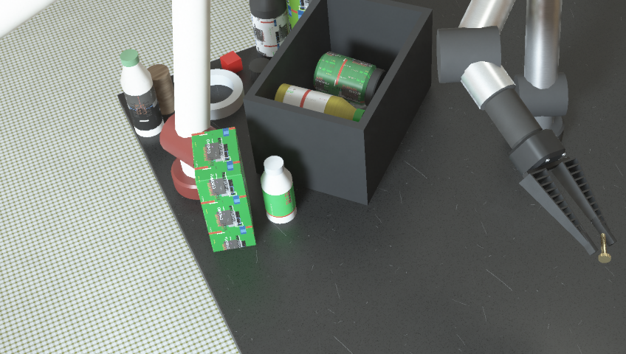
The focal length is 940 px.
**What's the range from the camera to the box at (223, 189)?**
136 centimeters.

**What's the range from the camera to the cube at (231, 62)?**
172 centimeters.

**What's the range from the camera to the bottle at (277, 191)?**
143 centimeters.

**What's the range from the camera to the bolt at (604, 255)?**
111 centimeters.

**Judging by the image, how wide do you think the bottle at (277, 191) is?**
5 centimeters.

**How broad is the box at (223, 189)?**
7 centimeters.

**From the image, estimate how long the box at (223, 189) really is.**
19 centimeters.

